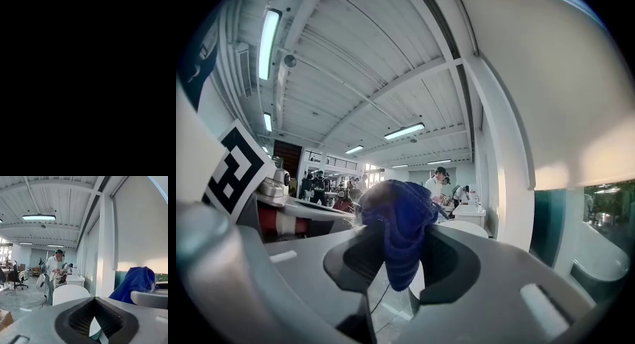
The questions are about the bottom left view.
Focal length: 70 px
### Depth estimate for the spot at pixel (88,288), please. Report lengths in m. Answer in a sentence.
The range from the camera to the spot at pixel (88,288) is 1.929 m.

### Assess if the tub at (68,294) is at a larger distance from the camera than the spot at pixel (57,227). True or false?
false

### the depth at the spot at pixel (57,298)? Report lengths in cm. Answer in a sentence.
The spot at pixel (57,298) appears at a camera distance of 109.2 cm.

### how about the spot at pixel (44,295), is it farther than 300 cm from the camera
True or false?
false

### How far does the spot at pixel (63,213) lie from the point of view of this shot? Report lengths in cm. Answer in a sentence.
The estimated depth of the spot at pixel (63,213) from the camera is 223.5 cm.

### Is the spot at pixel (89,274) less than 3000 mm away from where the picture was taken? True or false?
true

